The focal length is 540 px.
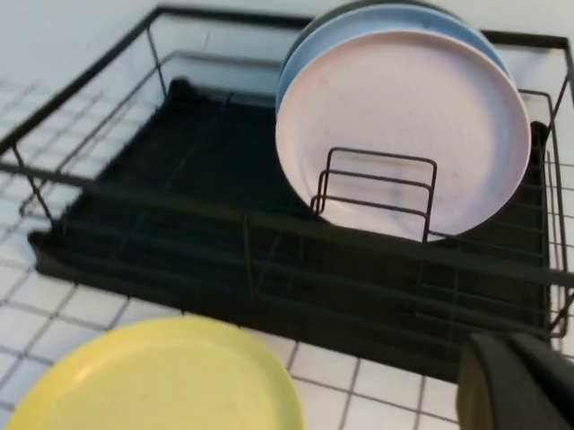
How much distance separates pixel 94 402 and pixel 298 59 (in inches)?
12.06

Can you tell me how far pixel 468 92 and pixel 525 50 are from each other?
0.19m

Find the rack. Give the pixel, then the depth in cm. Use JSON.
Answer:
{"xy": [180, 206], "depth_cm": 39.8}

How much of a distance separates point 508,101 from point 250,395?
28.7cm

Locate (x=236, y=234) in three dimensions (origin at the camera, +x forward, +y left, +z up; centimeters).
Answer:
(51.5, 4.1, -1.3)

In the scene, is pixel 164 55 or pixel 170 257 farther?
pixel 164 55

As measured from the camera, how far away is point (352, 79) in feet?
1.41

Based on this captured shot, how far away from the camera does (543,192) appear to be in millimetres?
552

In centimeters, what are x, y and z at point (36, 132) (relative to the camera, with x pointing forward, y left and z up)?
(64.8, 28.8, 10.6)

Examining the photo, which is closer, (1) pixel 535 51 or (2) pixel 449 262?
(2) pixel 449 262

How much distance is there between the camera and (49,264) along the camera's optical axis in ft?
1.58

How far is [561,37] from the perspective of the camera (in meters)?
0.53

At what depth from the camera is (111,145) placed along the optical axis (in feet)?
2.06

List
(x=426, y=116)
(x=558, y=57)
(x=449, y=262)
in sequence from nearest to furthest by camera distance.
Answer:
(x=449, y=262)
(x=426, y=116)
(x=558, y=57)

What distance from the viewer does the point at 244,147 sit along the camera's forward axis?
2.011 ft

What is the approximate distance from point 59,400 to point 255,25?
0.43 meters

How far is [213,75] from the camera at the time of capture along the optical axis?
26.64 inches

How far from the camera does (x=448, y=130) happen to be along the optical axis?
435mm
